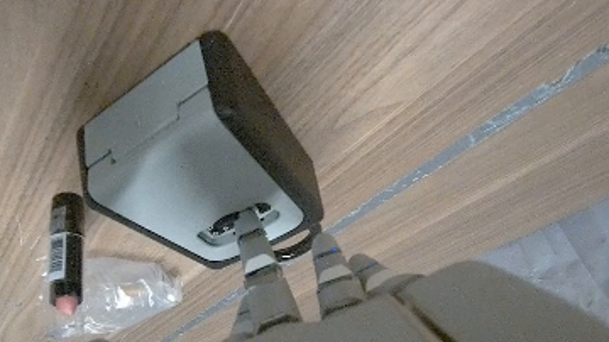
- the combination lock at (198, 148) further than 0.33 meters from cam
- No.
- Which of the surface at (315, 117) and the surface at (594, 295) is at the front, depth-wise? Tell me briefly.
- Looks like the surface at (315, 117).
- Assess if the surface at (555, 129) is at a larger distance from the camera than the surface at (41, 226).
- Yes.
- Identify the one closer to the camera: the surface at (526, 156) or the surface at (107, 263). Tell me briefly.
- The surface at (107, 263) is the nearer one.
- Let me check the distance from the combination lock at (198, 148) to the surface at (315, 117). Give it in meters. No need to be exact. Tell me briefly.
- Approximately 0.09 meters.
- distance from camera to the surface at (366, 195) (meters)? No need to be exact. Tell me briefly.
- Close to 0.31 meters.
